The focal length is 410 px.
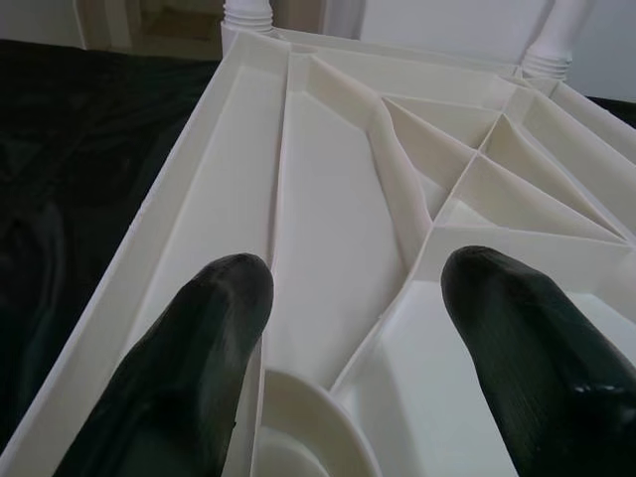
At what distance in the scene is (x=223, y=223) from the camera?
0.555 ft

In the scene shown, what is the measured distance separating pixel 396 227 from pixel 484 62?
0.937 ft

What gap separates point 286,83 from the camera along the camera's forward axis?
1.018 ft

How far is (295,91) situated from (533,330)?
0.926ft

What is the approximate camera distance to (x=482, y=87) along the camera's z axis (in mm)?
351

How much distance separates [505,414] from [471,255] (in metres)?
0.03

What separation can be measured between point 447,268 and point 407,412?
1.82 inches

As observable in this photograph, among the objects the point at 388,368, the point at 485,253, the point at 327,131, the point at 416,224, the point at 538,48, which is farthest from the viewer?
the point at 538,48

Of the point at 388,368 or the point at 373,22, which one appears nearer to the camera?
the point at 388,368

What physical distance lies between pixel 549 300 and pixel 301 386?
6.3cm

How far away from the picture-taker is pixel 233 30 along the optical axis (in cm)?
31.5

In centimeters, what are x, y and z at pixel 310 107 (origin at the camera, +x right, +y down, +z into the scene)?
(-0.8, -9.4, 29.5)

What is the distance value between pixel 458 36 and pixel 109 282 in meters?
0.38

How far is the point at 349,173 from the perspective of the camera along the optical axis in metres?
0.22

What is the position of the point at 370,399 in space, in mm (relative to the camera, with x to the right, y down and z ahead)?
(14, 48, 119)

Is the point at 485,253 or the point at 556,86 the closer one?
the point at 485,253

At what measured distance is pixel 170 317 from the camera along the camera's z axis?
6.9cm

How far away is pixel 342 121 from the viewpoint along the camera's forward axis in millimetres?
283

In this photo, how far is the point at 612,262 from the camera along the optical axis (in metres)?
0.17

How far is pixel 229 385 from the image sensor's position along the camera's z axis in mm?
74

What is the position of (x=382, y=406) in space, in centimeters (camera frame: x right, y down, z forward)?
(1.8, 4.9, 11.7)

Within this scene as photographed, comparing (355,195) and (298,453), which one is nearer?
(298,453)

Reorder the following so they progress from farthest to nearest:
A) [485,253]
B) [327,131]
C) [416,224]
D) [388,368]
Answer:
[327,131] → [416,224] → [388,368] → [485,253]
